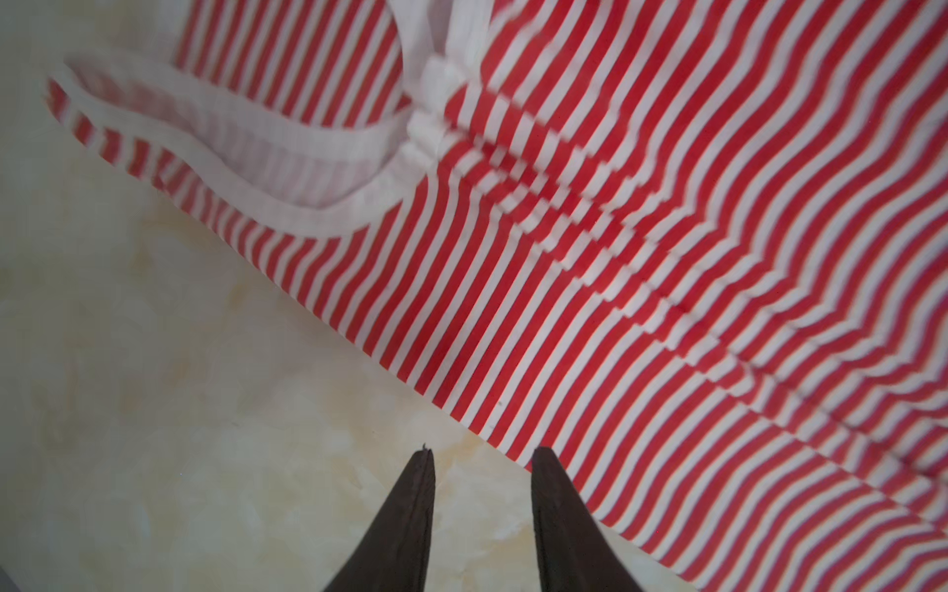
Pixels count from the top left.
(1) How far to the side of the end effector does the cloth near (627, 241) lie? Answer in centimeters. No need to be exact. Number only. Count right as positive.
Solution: 6
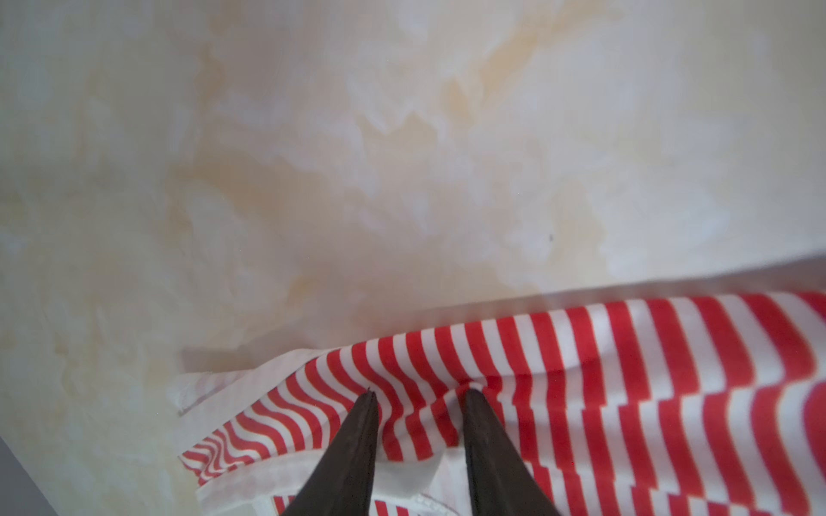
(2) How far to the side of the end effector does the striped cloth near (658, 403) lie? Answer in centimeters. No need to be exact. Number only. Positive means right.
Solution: 6
